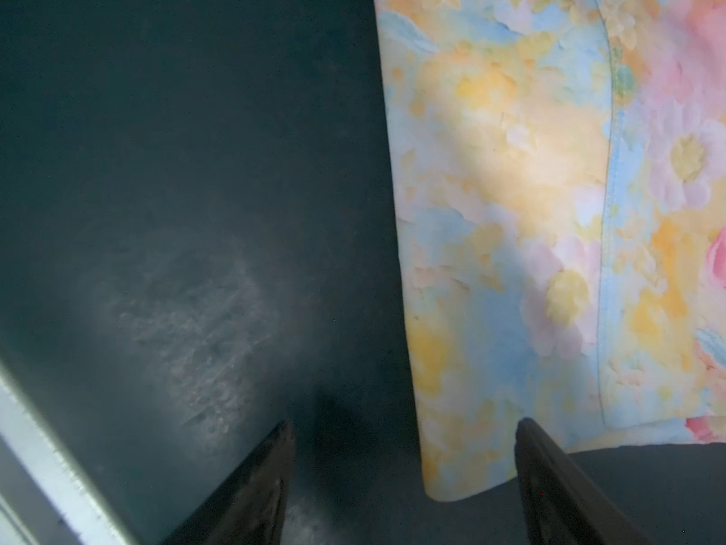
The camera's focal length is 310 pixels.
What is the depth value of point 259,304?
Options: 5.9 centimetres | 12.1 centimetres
12.1 centimetres
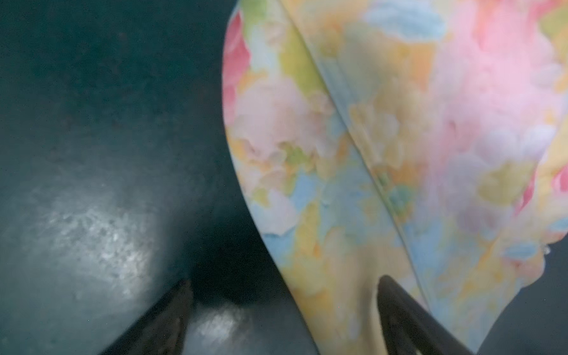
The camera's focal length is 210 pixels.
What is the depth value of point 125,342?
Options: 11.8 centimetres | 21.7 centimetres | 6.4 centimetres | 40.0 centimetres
6.4 centimetres
